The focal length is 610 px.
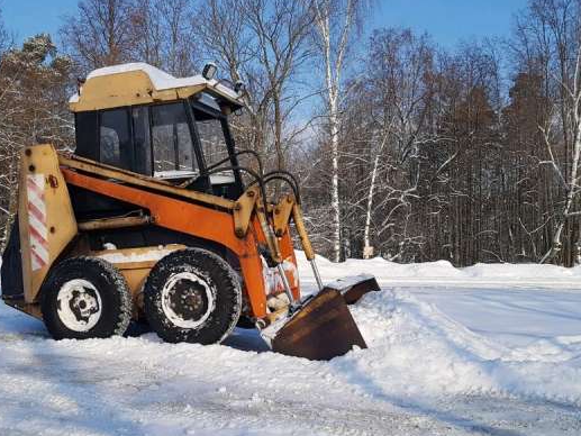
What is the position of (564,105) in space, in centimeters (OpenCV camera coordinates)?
(1118, -461, 2637)

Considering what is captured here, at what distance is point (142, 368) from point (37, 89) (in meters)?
25.2

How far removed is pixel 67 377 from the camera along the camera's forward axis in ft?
15.4

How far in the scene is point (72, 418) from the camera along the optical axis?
3681 mm

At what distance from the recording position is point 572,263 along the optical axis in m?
26.2

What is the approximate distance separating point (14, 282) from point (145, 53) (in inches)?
768

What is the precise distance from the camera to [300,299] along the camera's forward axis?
20.2ft

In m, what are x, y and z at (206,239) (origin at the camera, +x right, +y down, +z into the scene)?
(-0.84, 0.22, 6.07)

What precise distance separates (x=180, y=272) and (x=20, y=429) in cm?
242

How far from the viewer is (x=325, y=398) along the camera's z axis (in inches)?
168

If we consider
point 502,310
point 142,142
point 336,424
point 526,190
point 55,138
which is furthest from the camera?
point 526,190

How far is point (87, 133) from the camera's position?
6537mm

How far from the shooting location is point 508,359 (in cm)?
542

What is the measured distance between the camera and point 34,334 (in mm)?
6565

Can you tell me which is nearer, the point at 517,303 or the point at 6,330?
the point at 6,330

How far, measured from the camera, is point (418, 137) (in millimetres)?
31325

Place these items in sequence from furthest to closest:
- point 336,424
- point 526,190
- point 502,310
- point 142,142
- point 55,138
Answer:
point 526,190 → point 55,138 → point 502,310 → point 142,142 → point 336,424

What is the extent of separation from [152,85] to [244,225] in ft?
6.26

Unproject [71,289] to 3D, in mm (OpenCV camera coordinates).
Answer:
(-2226, 724, 6063)

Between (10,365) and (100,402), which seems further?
(10,365)

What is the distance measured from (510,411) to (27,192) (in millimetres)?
4955

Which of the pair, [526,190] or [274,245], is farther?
[526,190]

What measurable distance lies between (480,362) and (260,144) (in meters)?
17.0
